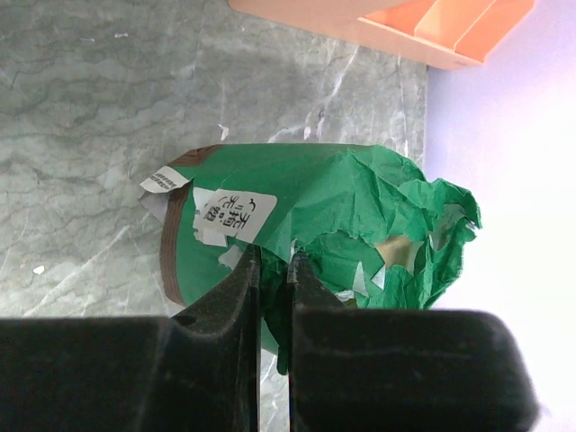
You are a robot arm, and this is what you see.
Distance of the spot at (342,248) from the lens? [mm] No need to be exact.
134 millimeters
Find the distance between the spot at (526,192) and the camera. [mm] No need to be exact.
402 millimeters
How far back from the lens is the spot at (365,41)? [mm] No need to be exact.
311 millimeters
